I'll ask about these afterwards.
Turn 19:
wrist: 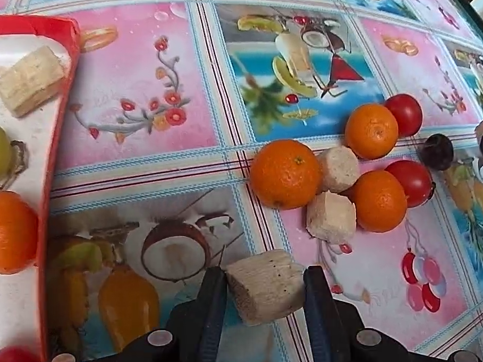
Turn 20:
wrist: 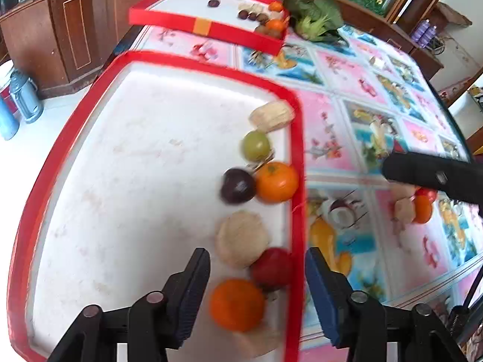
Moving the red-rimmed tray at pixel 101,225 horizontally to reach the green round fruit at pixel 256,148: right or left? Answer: Right
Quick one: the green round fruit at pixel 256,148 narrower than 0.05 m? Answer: Yes
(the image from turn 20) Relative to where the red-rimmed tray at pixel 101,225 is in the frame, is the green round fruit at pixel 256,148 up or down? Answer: Up
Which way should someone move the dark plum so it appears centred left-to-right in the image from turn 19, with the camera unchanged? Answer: Left
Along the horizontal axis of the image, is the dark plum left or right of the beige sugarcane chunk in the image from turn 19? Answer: Right
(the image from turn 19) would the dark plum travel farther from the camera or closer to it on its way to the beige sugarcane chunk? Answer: Closer
